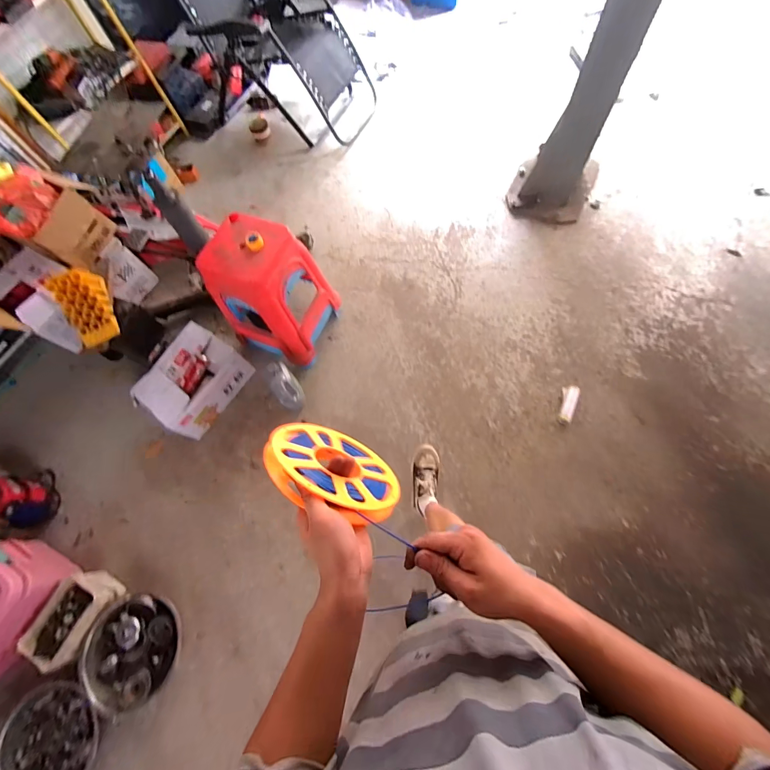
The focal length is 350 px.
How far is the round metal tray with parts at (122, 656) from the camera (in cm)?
123.2
